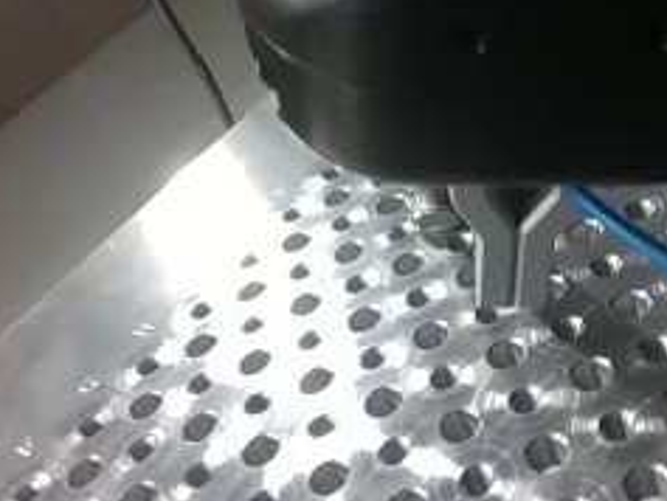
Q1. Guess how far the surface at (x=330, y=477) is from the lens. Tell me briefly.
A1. Roughly 174 millimetres from the viewpoint.

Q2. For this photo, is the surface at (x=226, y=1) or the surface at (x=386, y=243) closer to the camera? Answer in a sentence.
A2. Pretty sure it's the surface at (x=386, y=243).

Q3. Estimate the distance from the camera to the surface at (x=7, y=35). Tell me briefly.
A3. 2486 millimetres or so.

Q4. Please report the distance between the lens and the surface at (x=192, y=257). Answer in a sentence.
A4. That's 257 millimetres.

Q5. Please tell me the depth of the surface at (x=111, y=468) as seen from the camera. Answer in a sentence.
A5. That's 201 millimetres.

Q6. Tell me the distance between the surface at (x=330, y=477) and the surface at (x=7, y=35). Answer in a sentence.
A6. They're about 2553 millimetres apart.

